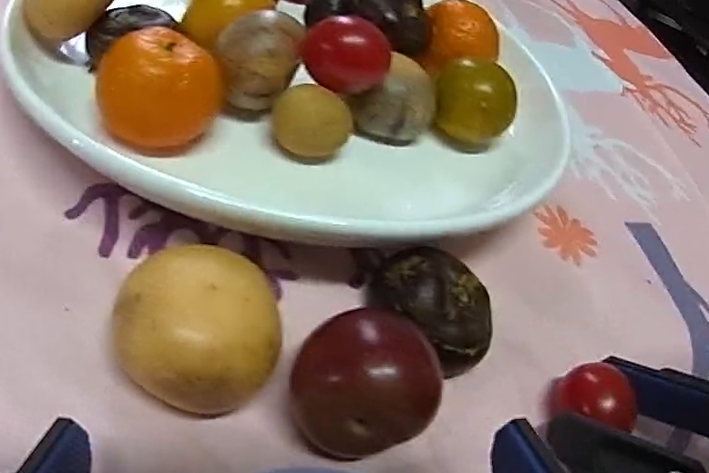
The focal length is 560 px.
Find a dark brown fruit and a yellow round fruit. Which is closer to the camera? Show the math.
Dark brown fruit: pixel (433, 307), depth ≈ 16.2 cm
Yellow round fruit: pixel (196, 327), depth ≈ 13.2 cm
Depths: 13.2 < 16.2
Closer to the camera: yellow round fruit
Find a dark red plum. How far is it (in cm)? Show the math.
Pixel: (364, 382)
Opposite edges: (290, 411), (436, 352)
Size in the image = √((436 − 290)² + (411 − 352)²) = 157 px
Real size ≈ 4.0 cm
Distance from the camera = focal length × real size ÷ size in the image = 560 × 4.0 ÷ 157 = 14.3 cm
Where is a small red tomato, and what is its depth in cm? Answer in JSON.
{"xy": [597, 395], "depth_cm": 15.7}
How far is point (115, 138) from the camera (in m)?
0.189
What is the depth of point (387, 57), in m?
0.196
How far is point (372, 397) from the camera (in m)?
0.130
